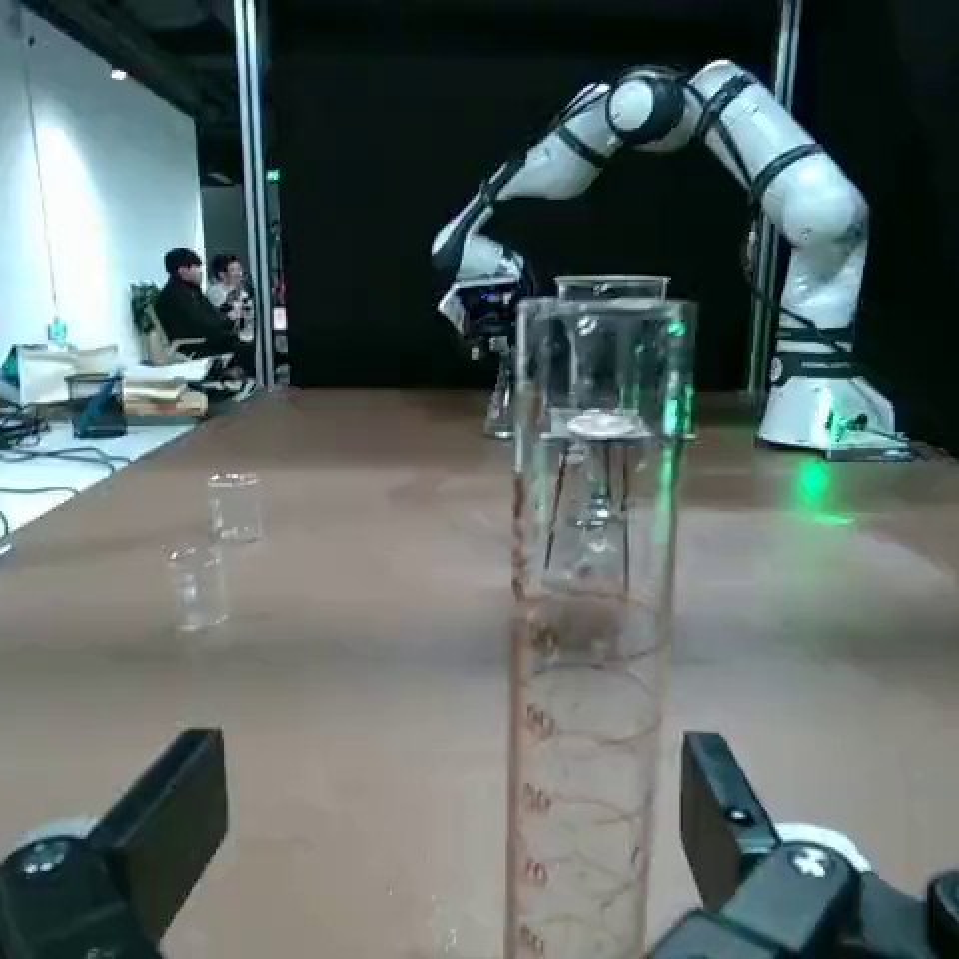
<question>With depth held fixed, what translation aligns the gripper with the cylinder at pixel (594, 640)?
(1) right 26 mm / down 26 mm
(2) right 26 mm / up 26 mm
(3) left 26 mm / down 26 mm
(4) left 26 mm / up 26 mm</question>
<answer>(2)</answer>
